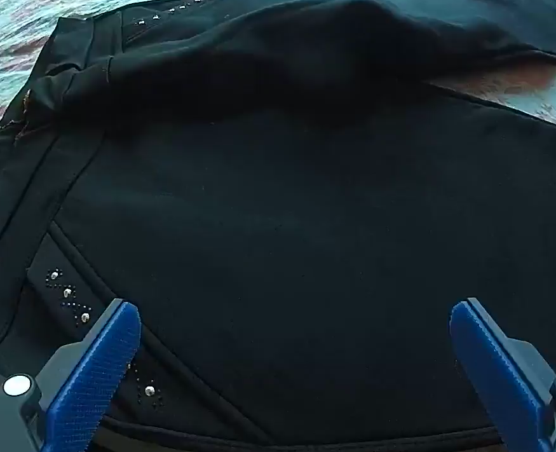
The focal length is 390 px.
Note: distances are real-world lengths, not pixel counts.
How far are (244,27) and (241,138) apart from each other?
0.239ft

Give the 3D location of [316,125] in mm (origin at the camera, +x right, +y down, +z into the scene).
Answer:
(23, -60, 230)

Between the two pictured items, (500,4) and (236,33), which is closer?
(236,33)

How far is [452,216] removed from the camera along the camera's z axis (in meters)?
0.193

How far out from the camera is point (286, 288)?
17.3cm

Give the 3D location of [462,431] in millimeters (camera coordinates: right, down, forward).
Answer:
(76, 88, 135)

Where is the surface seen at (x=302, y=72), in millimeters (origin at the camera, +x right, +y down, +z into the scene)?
(15, -96, 230)

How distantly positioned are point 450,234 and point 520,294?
5.0cm

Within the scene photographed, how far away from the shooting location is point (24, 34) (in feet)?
1.226

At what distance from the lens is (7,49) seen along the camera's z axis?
35.6cm

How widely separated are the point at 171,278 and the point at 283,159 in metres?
0.091

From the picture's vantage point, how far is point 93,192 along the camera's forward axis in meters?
0.209

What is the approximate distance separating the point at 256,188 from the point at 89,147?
0.393 ft

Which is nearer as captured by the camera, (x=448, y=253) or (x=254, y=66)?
(x=448, y=253)

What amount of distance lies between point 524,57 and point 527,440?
33.7cm

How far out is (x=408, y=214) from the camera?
19.4 cm

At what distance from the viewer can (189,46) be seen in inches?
9.03

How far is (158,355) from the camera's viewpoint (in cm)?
15.8

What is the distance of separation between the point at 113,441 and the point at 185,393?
0.158ft

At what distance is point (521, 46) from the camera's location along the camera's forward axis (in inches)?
10.66

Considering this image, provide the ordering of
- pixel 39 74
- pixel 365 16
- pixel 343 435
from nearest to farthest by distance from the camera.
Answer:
pixel 343 435 < pixel 365 16 < pixel 39 74

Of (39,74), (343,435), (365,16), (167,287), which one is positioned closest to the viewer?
(343,435)

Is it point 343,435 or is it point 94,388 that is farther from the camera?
point 343,435
